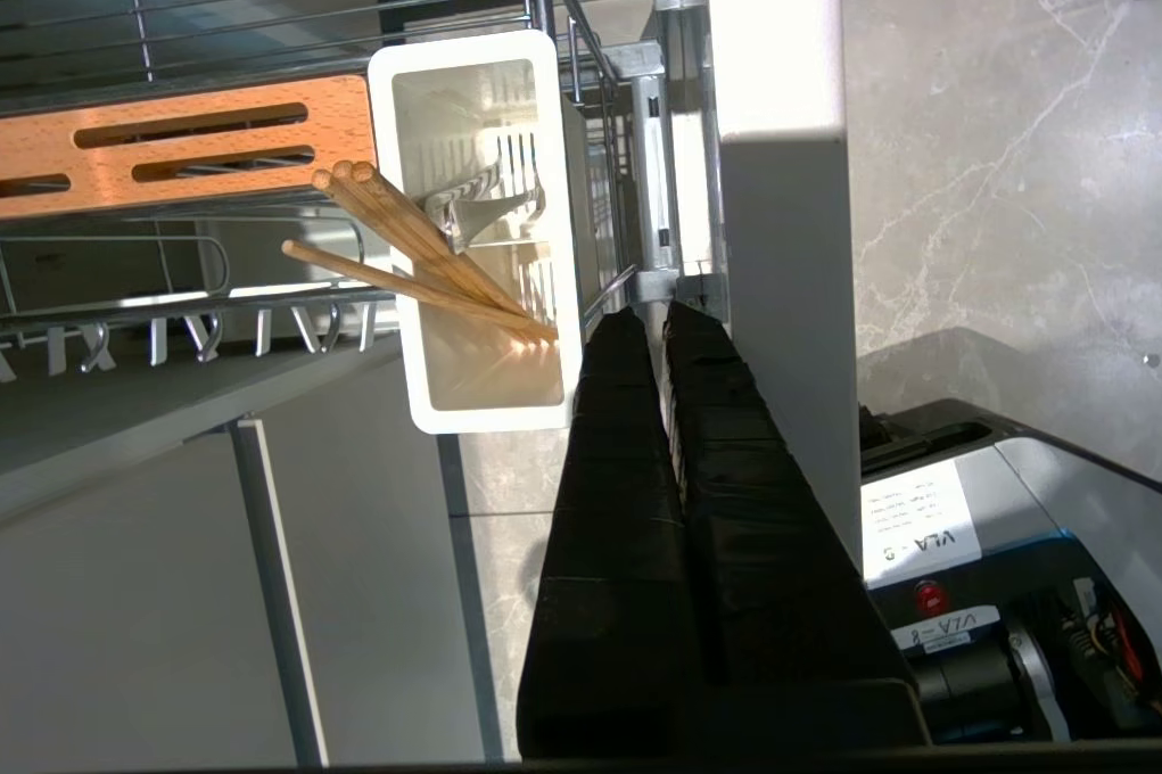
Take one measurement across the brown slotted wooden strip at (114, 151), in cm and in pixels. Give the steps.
Actual size ≈ 4.8 cm
Edge pixels: (109, 105), (122, 208)
Apparent size = √((122 − 109)² + (208 − 105)²) = 104 px
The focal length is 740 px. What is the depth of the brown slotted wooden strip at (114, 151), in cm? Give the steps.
Distance from the camera = focal length × actual size ÷ apparent size = 740 × 4.8 ÷ 104 = 34.2 cm
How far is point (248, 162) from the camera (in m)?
0.34
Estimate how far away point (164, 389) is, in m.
0.52
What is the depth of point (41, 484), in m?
0.36
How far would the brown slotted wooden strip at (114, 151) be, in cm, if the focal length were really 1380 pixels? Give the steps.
Distance from the camera = focal length × actual size ÷ apparent size = 1380 × 4.8 ÷ 104 = 63.7 cm
